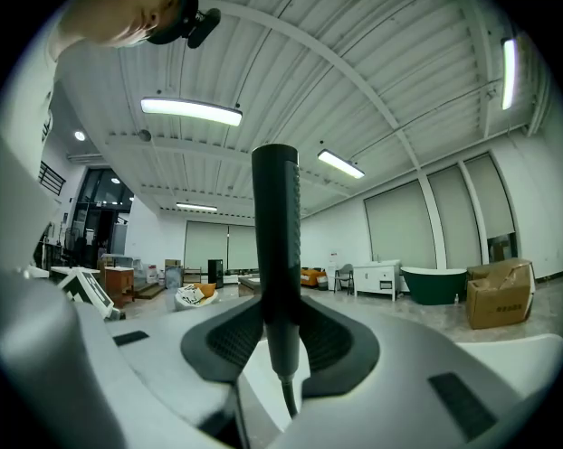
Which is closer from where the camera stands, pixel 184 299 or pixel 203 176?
pixel 184 299

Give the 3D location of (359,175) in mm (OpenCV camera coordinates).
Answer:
(1605, -1010, 2508)

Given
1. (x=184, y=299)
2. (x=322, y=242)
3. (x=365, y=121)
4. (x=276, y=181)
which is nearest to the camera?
(x=276, y=181)

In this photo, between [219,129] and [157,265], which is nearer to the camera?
[219,129]

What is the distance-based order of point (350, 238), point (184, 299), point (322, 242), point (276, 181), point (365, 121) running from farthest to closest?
1. point (322, 242)
2. point (350, 238)
3. point (184, 299)
4. point (365, 121)
5. point (276, 181)

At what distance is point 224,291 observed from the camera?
3.993 meters

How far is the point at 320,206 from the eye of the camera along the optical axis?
476.3 centimetres

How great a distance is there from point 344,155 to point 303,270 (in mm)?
4158

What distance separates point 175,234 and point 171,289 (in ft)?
6.753

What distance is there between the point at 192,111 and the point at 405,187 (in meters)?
4.280

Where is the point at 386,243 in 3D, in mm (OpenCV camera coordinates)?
(2642, 471, 2950)

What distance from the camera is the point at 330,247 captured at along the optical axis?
4475mm

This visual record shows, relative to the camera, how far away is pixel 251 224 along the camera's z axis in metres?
6.004

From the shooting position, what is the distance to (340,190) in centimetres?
353.6

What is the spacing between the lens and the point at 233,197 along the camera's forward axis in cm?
400.0

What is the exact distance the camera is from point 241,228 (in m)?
5.861

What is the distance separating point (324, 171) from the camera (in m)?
2.961

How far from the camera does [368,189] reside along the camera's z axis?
3.481 m

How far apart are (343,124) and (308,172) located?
1.355 m

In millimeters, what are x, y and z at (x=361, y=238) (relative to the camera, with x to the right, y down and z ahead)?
(2279, 407, 3559)

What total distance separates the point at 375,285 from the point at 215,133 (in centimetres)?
421.0

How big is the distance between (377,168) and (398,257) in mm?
2173

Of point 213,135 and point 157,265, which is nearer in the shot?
point 213,135
